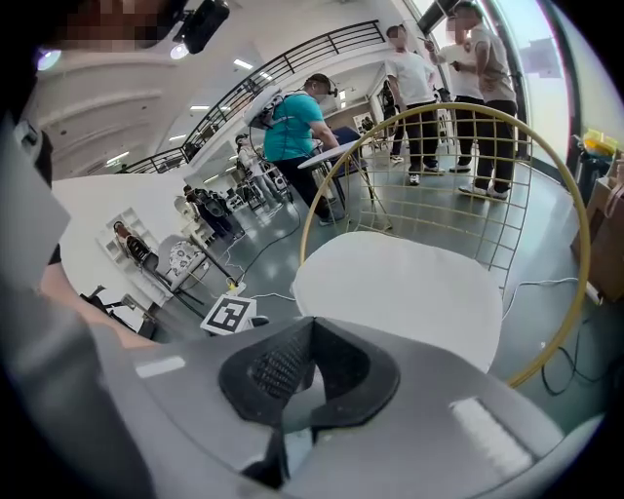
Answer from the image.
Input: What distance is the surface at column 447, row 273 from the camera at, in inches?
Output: 8.7in.
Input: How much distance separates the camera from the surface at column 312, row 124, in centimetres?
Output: Approximately 83.5cm.
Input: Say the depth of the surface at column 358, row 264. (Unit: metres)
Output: Approximately 0.332m.
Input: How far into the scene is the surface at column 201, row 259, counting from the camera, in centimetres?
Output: 108.7cm.
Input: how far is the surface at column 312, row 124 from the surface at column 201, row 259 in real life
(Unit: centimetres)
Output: About 137.4cm.
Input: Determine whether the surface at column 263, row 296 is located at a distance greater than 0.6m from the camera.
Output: Yes
